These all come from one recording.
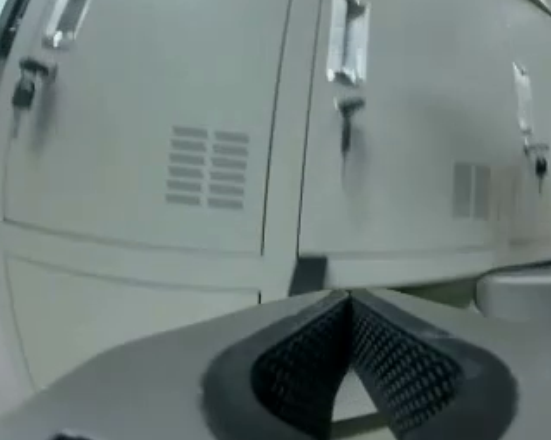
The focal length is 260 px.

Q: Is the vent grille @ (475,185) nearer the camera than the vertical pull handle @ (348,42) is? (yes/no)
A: No
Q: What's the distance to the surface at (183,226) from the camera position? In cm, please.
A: Roughly 22.4 cm
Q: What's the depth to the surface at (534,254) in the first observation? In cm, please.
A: Roughly 27.8 cm
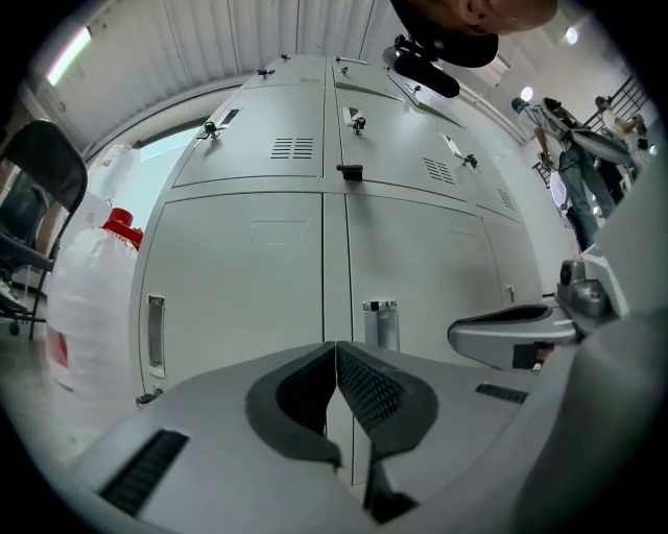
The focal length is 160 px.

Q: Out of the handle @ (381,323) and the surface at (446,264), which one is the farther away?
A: The surface at (446,264)
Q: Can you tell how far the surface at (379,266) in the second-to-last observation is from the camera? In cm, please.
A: Roughly 24.6 cm
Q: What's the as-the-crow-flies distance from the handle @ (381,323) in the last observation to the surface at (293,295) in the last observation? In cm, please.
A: Roughly 10.1 cm
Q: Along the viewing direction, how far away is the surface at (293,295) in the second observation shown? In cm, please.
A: Roughly 16.2 cm
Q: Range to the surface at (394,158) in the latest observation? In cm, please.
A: Roughly 24.5 cm
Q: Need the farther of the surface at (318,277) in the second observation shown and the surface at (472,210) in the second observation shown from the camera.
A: The surface at (472,210) in the second observation shown
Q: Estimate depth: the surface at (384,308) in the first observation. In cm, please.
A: Roughly 9.1 cm
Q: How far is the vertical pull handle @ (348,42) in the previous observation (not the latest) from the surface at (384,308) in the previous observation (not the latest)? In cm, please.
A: Roughly 24.4 cm
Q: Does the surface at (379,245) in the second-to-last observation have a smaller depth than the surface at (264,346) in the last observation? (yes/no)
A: No
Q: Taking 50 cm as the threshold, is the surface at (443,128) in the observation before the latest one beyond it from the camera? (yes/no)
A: No
